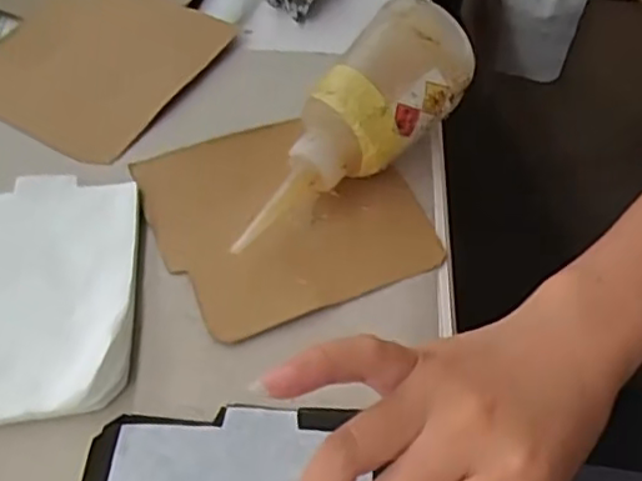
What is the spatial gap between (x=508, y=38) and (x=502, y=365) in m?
0.375

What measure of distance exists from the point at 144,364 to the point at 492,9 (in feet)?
1.251

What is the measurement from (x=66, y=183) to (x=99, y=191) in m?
0.019

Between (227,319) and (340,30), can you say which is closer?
(227,319)

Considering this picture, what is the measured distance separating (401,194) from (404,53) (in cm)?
7.5

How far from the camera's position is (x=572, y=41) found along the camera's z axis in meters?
0.566

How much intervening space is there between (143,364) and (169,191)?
0.325 ft

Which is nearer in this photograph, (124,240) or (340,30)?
(124,240)

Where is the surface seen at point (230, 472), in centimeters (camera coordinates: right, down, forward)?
(-3.7, 9.6, 30.1)

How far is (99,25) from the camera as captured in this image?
474 mm

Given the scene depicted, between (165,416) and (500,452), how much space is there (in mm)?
153

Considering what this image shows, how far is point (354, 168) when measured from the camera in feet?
1.235

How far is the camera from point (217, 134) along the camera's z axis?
41.8 cm

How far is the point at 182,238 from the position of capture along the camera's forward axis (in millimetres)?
377

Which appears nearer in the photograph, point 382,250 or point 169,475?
point 169,475

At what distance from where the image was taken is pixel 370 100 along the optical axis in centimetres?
36.0

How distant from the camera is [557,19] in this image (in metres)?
0.551

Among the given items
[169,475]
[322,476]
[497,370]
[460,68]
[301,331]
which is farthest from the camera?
[460,68]

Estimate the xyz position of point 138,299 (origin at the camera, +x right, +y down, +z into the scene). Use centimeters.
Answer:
(-9.0, 2.9, 35.8)

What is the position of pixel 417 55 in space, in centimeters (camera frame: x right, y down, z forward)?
(5.2, -9.9, 38.0)

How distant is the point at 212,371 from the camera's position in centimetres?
33.3

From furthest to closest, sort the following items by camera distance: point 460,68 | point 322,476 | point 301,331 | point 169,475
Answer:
point 460,68
point 301,331
point 169,475
point 322,476

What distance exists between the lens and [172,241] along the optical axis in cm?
37.5
